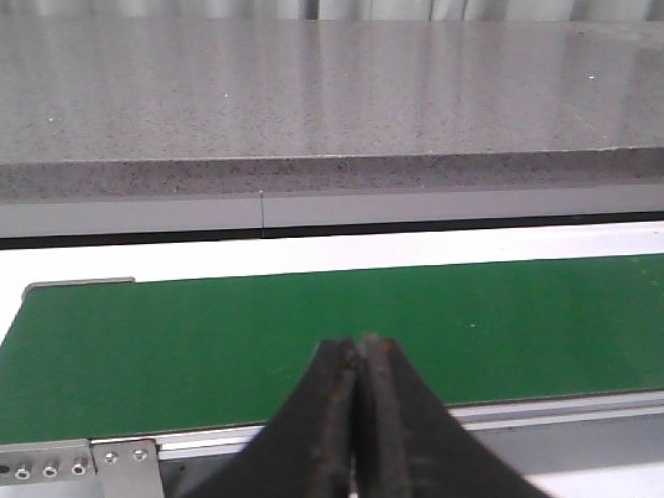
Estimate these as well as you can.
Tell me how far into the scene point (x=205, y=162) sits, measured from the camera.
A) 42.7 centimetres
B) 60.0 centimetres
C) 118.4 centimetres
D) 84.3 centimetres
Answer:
B
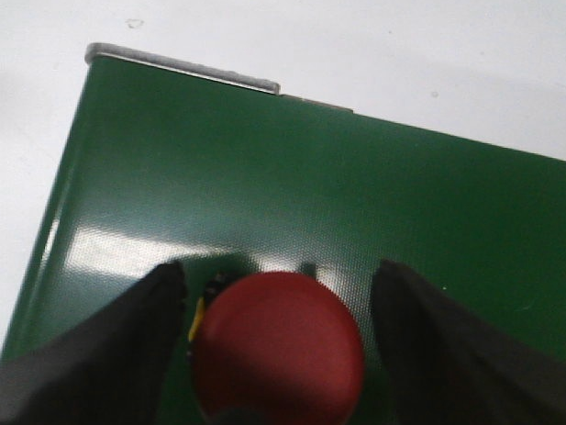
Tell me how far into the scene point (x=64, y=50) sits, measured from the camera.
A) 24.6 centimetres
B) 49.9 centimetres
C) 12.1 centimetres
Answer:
A
